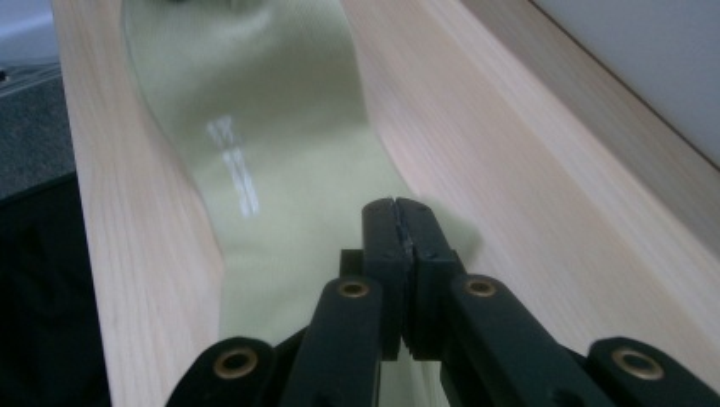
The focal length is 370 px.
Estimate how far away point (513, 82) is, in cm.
17.8
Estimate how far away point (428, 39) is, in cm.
19.2
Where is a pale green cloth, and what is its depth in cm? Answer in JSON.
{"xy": [243, 63], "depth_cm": 15.7}
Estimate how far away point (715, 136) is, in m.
0.145
